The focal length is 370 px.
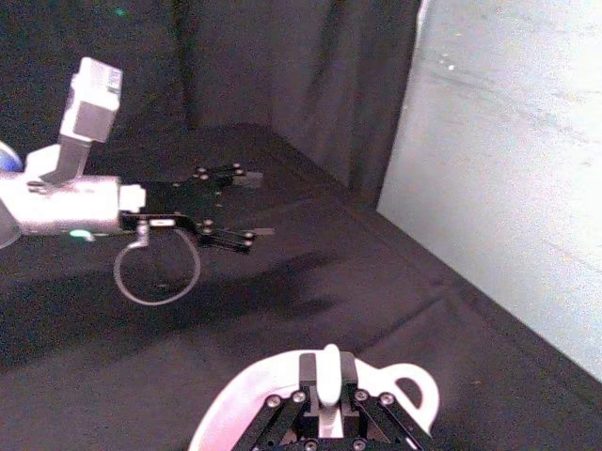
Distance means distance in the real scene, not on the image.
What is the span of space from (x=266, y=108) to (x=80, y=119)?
25.56 inches

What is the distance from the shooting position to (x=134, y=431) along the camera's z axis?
0.313m

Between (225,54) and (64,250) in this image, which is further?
(225,54)

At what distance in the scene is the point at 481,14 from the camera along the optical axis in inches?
26.79

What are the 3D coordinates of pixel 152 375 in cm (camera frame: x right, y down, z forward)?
(-14.1, 14.3, 35.3)

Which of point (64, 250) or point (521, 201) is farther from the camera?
point (521, 201)

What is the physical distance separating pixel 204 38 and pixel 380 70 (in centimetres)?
37.9

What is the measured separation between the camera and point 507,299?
79.6 cm

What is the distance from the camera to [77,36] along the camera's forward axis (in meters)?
0.611

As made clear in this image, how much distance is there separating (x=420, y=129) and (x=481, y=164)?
0.555 ft

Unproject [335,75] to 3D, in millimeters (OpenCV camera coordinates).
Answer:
(79, -341, 835)

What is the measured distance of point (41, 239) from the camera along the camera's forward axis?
483 mm

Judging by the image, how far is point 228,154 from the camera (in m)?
0.738

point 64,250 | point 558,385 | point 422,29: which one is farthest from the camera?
point 422,29

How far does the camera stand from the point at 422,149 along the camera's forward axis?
0.873m

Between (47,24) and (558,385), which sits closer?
(558,385)

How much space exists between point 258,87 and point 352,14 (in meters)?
0.246

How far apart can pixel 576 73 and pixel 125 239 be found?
2.402 ft

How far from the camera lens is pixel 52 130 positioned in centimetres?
68.1

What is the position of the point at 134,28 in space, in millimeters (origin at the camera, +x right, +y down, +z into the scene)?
(-289, -345, 639)

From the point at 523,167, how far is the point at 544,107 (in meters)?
0.111

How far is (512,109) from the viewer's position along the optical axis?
0.682 metres

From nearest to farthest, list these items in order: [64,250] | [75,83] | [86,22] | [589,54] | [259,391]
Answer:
[75,83] → [259,391] → [64,250] → [589,54] → [86,22]
